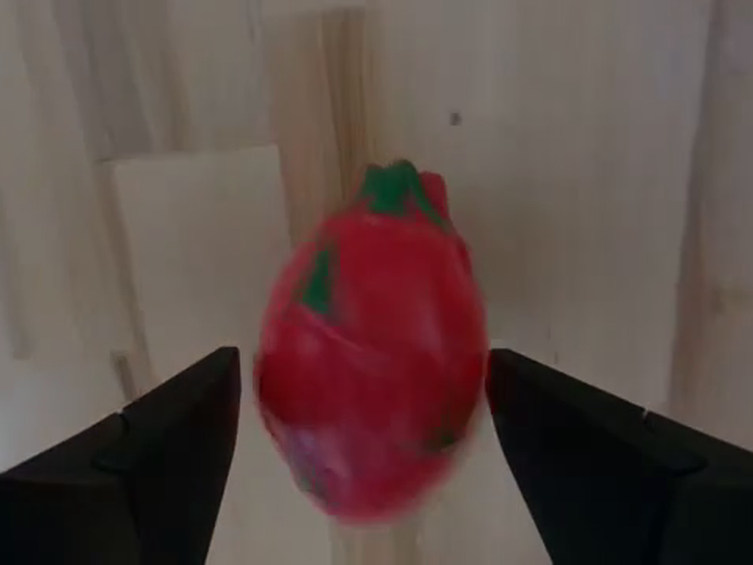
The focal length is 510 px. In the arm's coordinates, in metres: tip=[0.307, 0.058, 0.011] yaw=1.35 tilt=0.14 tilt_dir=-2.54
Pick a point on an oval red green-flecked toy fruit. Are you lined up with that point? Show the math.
Oval red green-flecked toy fruit: at (372, 344)
Going straight down, the gripper lands at: (365, 375)
Gap right in the picture: about 0.002 m
Gap up in the picture: about 0.015 m
Picture right, in the arm's axes = (cos(yaw), sin(yaw)) = (cos(1.35), sin(1.35)) = (0.219, 0.976)
Picture up, in the arm's axes = (-sin(yaw), cos(yaw)) = (-0.976, 0.219)
Move = gap right * picture right + gap up * picture up = 0.002 * (0.219, 0.976) + 0.015 * (-0.976, 0.219) = (-0.014, 0.005) m
Goal = tip + move = (0.307, 0.058) + (-0.014, 0.005) = (0.293, 0.063) m
Distance to move = sqrt((-0.014)^2 + 0.005^2) = 0.015 m
Lined up (within 0.02 m)? 0.015 < 0.02, so yes
